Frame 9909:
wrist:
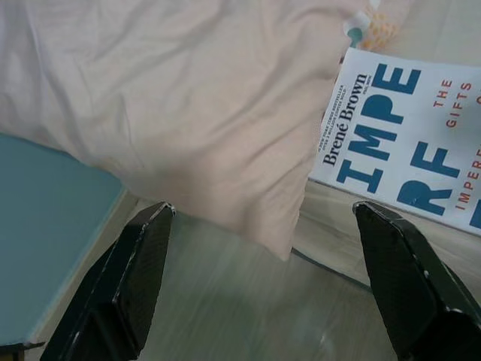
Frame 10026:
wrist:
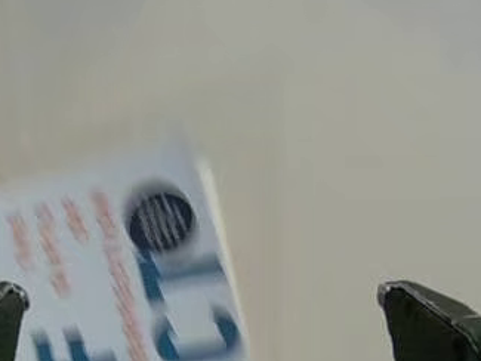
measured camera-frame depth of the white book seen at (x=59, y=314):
0.285 m
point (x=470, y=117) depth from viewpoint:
0.349 m
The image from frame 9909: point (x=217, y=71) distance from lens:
0.267 m
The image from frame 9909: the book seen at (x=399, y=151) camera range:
0.299 m
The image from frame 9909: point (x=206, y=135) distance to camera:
0.261 m
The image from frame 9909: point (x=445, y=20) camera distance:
0.367 m
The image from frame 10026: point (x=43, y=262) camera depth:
0.288 m
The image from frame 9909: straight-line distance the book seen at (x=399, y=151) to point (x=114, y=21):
0.294 m
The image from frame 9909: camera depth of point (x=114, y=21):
0.275 m
